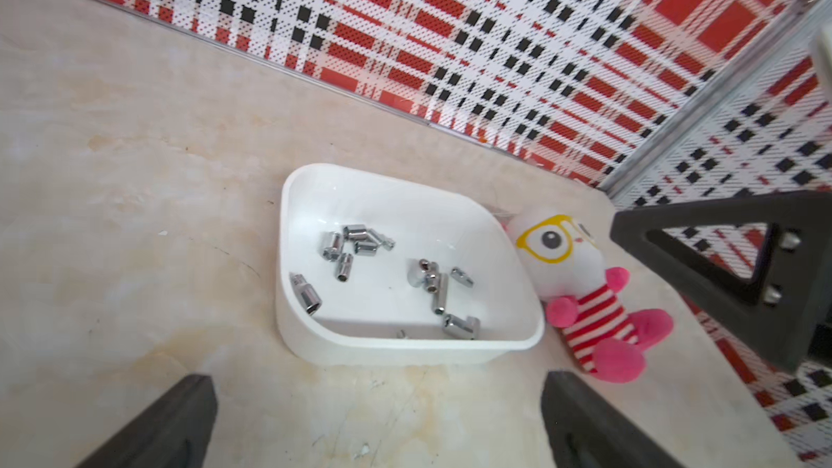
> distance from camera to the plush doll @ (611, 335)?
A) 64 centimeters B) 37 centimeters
B
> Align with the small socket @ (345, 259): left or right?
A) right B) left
B
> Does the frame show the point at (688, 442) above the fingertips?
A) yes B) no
B
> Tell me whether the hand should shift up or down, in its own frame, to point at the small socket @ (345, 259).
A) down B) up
A
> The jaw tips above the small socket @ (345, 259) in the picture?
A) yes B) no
B
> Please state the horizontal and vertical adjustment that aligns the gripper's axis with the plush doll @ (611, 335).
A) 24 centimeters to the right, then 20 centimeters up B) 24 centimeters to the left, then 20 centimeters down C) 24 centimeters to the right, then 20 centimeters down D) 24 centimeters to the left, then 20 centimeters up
C
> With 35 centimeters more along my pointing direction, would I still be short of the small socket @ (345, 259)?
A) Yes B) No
B
